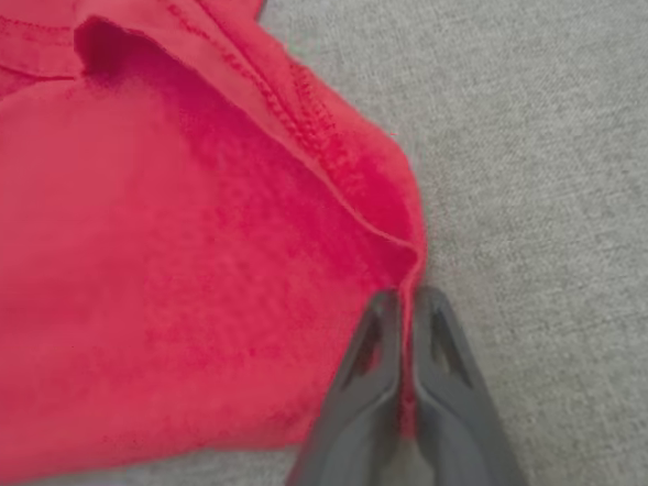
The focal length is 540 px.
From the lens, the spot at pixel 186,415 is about 104 mm away.
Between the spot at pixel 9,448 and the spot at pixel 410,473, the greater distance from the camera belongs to the spot at pixel 9,448.
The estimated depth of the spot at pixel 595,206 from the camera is 105 mm.
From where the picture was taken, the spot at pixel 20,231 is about 133 mm away.
